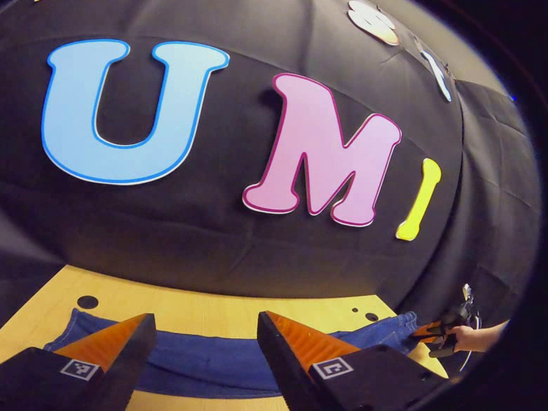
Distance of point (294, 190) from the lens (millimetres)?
422 millimetres.
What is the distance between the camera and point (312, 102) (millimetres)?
361 millimetres.
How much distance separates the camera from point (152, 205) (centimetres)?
35.4 centimetres.
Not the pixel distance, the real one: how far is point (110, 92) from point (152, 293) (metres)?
0.513 metres.
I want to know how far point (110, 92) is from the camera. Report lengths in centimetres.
23.7 centimetres.
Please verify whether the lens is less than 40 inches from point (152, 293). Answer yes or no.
Yes.
